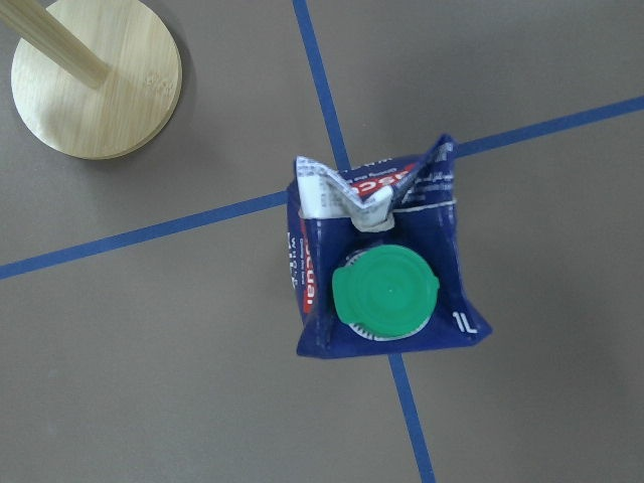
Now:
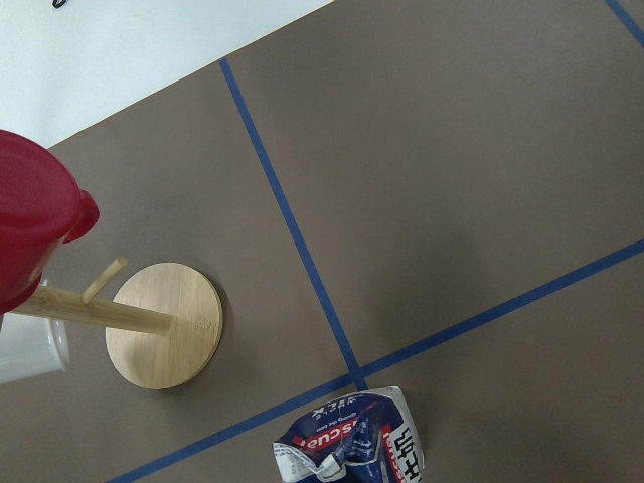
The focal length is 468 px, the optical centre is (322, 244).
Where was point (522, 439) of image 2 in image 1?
[524, 277]
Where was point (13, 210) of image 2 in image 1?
out of view
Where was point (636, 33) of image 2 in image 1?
out of view
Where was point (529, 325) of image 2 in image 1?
[561, 154]
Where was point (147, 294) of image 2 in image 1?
[78, 28]
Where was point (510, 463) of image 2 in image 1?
[505, 300]
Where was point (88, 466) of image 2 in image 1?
out of view
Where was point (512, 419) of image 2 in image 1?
[518, 254]
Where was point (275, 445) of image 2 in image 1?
[301, 158]
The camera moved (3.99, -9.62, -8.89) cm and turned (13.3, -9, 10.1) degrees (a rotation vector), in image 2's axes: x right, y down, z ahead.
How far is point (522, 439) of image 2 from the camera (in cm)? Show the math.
Match in image 1: (524, 277)
Lens distortion: small
With the camera's turn undone = (524, 277) rotated by (-13.3, 9, -10.1) degrees = (642, 349)
Disparity in x = 642 - 522 = 120 px
Pixels from centre = 642 - 322 = 320 px
Depth = (focal length * move right - pixels from centre * move ahead) / disparity = (468 * 3.99 - 320 * (-8.89)) / 120 = (1867.32 - (-2844.8)) / 120 = 4712.12 / 120 = 39.3 cm
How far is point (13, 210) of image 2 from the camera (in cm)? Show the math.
Match in image 1: out of view, so can't triangulate
Depth ≈ 21.0 cm
